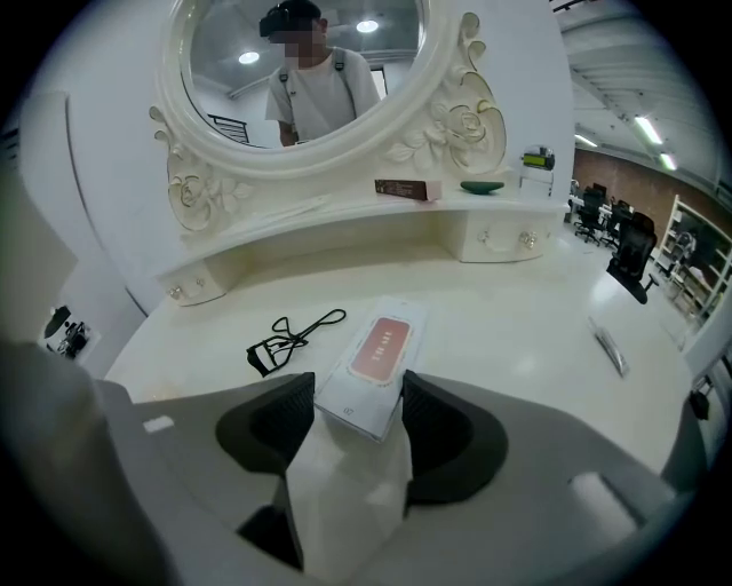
- Estimate how far from the lens point (511, 280) is. Answer in centimeters. Roughly is fine.
- 17 cm
- What is the distance between the camera and point (388, 190)? Answer in centimeters. Roughly is fine.
- 21 cm
- Can you estimate how far point (388, 190) is from point (482, 268)? Answer in centimeters. Roughly is fine.
- 16 cm
